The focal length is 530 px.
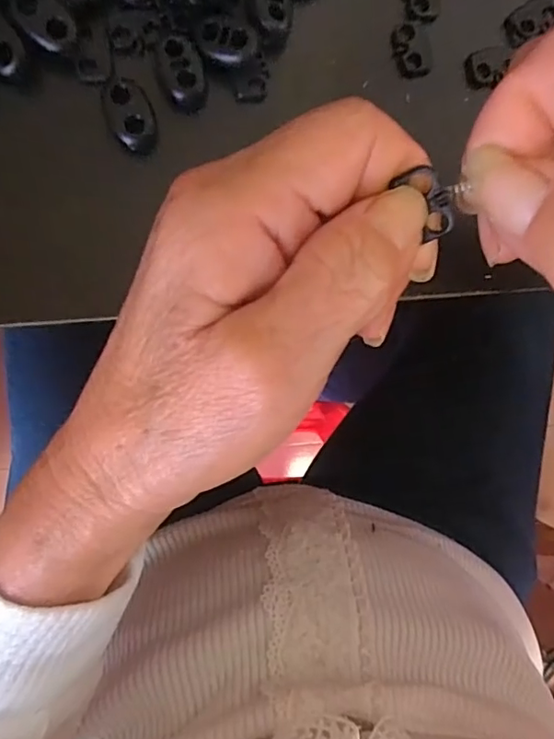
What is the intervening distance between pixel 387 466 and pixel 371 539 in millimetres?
165

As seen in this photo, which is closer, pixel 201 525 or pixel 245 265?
pixel 245 265

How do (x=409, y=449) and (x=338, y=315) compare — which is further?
(x=409, y=449)

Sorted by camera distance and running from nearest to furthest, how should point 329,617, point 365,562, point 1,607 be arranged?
point 1,607 → point 329,617 → point 365,562

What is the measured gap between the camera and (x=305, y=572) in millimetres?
265

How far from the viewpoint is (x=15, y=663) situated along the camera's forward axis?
0.503ft

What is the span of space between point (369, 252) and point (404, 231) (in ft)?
0.053

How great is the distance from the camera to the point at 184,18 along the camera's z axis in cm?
17.7

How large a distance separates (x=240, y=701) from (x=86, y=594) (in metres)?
0.116

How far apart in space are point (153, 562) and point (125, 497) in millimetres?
187

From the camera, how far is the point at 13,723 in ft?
0.530

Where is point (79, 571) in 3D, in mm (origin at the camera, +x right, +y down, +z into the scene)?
(-54, 56, 148)

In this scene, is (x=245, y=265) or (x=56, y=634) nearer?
(x=245, y=265)

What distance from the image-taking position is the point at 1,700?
15.5 centimetres

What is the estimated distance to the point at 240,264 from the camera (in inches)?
4.43

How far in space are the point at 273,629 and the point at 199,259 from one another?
0.653 ft

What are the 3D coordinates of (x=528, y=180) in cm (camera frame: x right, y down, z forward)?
(5.5, -4.1, 11.6)

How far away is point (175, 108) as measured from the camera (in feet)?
0.596

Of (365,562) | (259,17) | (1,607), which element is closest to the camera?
(1,607)

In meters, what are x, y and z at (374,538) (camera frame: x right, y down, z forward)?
(0.054, 0.095, 0.296)

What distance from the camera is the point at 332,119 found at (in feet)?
0.383

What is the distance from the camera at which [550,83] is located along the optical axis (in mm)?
112

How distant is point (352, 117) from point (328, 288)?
0.130 feet
